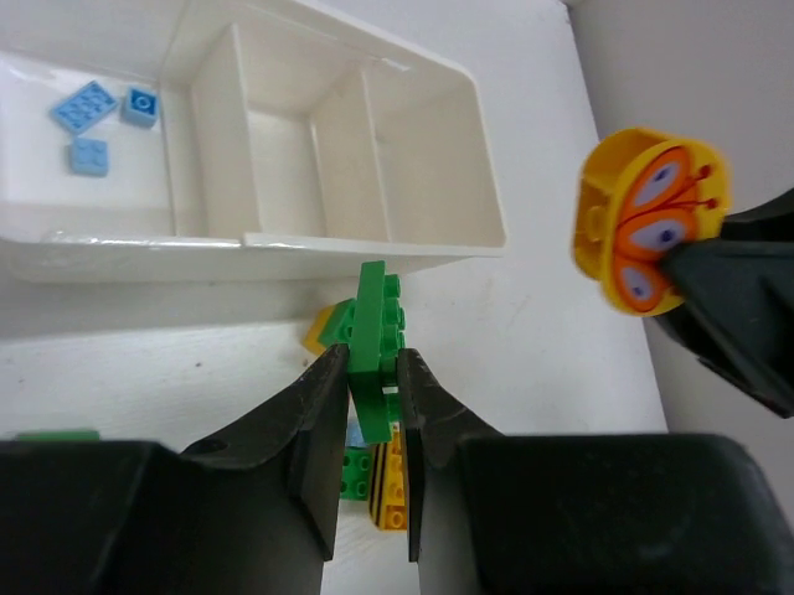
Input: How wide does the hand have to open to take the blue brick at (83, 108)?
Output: 1.8 centimeters
